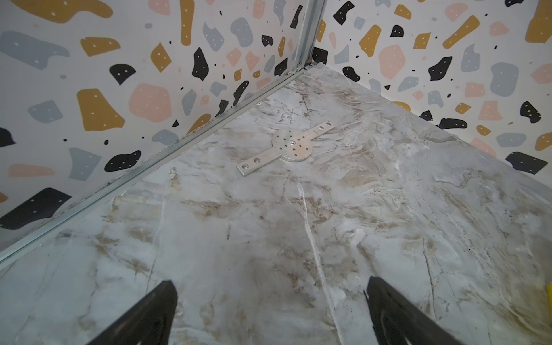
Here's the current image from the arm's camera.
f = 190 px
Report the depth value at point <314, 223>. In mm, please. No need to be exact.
243
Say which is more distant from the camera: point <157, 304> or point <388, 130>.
point <388, 130>
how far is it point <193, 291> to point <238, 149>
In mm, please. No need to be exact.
176
